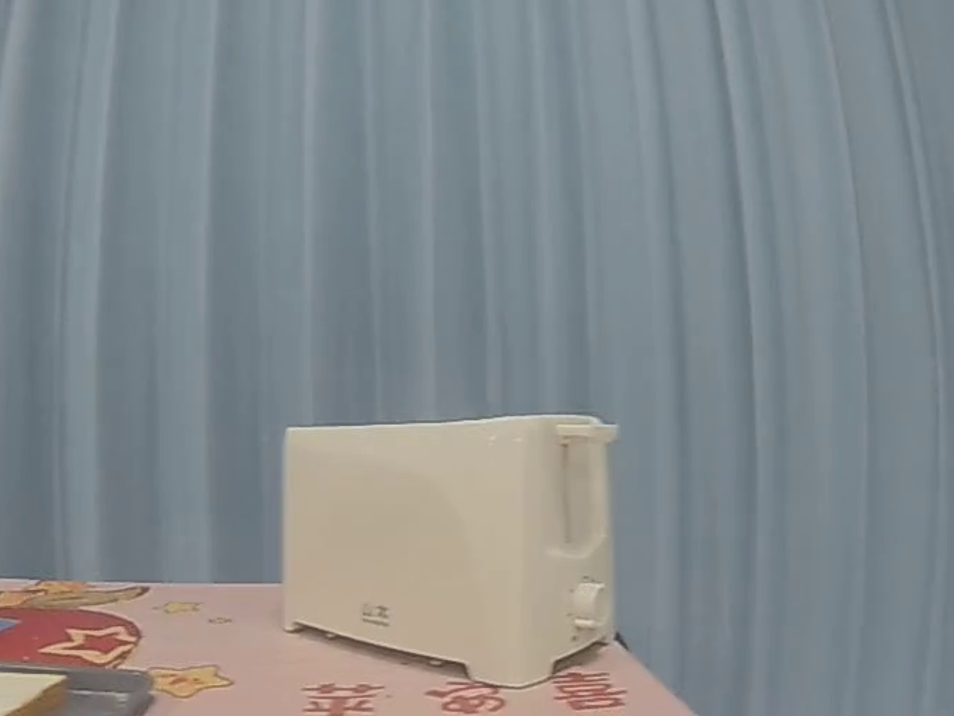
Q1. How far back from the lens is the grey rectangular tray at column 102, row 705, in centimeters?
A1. roughly 37.5 centimeters

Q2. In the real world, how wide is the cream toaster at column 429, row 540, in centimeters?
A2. roughly 14.8 centimeters

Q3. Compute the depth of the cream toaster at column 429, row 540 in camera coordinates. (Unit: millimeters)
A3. roughly 450 millimeters

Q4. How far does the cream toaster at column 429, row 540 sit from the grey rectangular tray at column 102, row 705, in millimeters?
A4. roughly 215 millimeters

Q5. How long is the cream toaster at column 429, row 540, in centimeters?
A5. roughly 23.4 centimeters

